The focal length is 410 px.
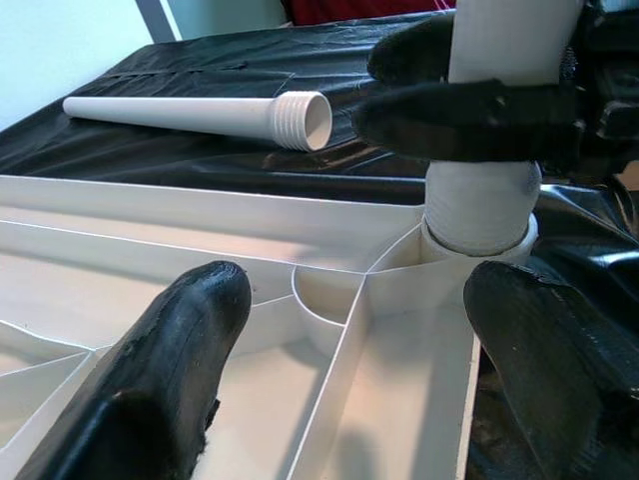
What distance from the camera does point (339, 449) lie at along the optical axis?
0.494ft

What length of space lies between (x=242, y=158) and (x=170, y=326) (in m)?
0.296

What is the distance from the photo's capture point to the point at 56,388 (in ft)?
0.577

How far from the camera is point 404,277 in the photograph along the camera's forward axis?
18.0 centimetres

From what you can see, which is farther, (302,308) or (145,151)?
(145,151)

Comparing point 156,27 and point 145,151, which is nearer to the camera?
point 145,151

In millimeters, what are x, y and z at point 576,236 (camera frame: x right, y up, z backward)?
(136, 1, -216)

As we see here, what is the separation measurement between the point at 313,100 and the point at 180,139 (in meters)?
0.163

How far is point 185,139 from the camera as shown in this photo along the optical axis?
410mm

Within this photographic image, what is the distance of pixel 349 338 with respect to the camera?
6.50 inches

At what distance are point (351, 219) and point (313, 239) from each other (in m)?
0.029

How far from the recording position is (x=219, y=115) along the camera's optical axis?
367mm

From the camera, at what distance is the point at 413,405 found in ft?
0.516

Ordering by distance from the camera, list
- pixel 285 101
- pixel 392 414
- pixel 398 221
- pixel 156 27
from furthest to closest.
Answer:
pixel 156 27 > pixel 285 101 > pixel 398 221 > pixel 392 414

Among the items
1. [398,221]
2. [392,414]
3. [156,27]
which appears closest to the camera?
[392,414]

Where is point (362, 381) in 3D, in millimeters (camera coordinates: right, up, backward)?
(17, -59, -170)

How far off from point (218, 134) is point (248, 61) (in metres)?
0.266

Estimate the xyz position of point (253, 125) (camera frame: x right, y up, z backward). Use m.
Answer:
(-0.060, 0.098, -0.349)

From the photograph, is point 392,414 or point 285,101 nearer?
point 392,414

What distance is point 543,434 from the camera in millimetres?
69

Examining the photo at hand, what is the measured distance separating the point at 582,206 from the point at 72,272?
313 mm

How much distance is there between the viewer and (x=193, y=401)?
68 millimetres

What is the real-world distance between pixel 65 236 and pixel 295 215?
0.489 feet
